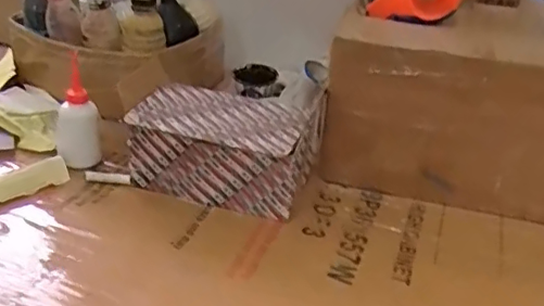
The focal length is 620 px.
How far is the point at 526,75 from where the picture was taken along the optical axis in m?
0.730

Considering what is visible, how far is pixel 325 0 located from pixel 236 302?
2.178 feet

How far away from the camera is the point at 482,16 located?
3.008 feet

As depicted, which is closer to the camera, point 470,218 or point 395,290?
point 395,290

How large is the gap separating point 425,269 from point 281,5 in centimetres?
57.7

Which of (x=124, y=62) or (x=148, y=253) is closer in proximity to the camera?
(x=148, y=253)

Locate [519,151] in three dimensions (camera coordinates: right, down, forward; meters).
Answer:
(0.308, -0.002, 0.782)

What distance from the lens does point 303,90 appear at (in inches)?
36.97

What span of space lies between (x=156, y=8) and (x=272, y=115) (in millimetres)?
230

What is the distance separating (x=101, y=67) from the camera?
86.2 centimetres

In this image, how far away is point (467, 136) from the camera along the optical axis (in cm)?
78.9

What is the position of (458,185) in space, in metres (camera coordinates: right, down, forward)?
(0.247, 0.042, 0.829)

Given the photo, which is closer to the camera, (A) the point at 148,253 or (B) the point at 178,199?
(A) the point at 148,253

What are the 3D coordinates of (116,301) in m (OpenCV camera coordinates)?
(-0.166, 0.158, 0.659)

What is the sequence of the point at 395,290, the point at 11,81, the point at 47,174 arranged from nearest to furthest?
the point at 395,290
the point at 47,174
the point at 11,81

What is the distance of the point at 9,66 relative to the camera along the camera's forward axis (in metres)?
0.923

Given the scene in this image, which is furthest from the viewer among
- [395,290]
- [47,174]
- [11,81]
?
[11,81]

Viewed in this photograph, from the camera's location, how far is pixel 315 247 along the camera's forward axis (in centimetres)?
75.0

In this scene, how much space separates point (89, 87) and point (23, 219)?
234mm

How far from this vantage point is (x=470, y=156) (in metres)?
0.804

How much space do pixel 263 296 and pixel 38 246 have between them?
259mm

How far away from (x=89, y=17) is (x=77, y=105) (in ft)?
0.482

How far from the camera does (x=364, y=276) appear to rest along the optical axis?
720 millimetres
